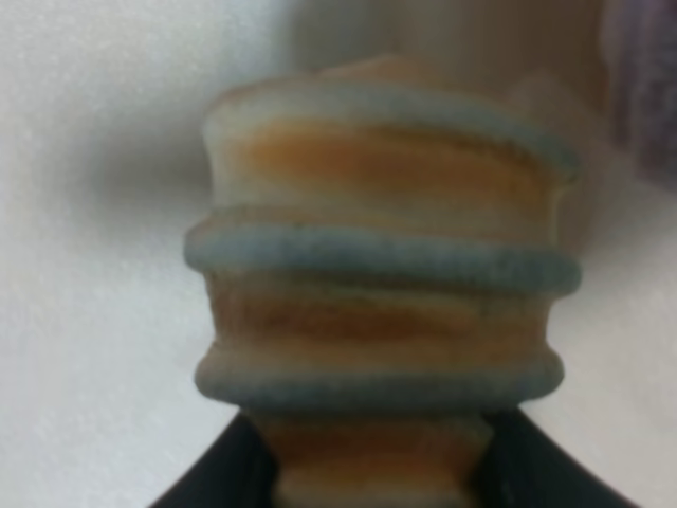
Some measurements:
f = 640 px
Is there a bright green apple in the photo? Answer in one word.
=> No
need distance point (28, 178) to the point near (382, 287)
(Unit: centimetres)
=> 9.0 centimetres
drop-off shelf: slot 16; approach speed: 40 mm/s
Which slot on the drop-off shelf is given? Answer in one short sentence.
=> The drop-off shelf slot is 16.
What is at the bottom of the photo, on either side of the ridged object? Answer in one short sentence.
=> Dark gripper fingers are on either side of the ridged object.
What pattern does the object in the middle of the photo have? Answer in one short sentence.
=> It has raised grey ridges alternating with orange-brown bands.
